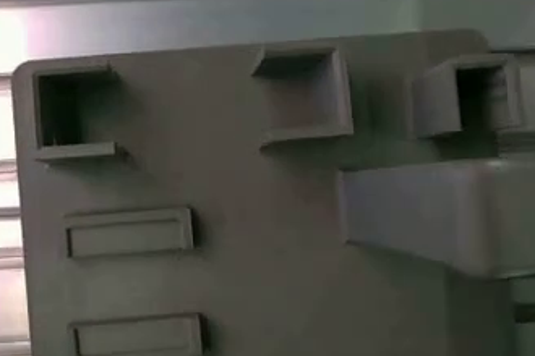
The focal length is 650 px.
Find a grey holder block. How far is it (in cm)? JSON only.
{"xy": [480, 217], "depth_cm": 15.0}
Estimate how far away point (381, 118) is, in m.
0.29
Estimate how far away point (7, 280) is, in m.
0.29
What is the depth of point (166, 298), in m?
0.28
